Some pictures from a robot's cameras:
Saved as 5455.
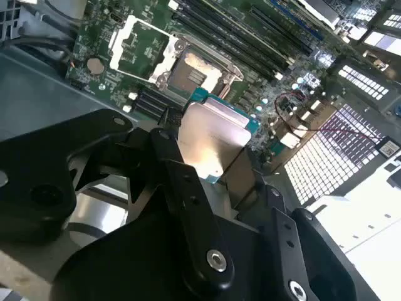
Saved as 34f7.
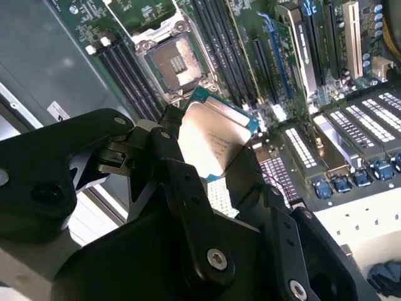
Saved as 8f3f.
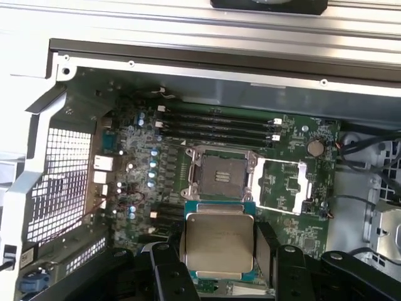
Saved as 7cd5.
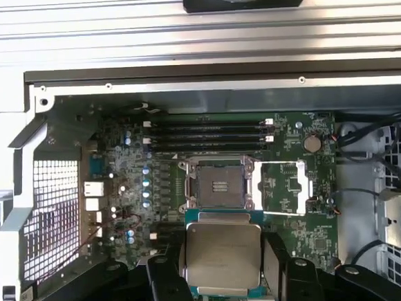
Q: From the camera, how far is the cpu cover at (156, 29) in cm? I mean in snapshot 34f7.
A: roughly 27.0 cm
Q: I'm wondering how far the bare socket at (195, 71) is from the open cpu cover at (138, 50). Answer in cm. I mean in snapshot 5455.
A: roughly 7.2 cm
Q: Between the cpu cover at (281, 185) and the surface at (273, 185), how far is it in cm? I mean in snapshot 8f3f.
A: roughly 1.0 cm
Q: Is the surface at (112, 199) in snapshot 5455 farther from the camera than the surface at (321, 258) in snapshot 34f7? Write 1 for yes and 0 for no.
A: 1
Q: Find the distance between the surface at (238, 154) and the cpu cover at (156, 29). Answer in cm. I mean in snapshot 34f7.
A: roughly 19.2 cm
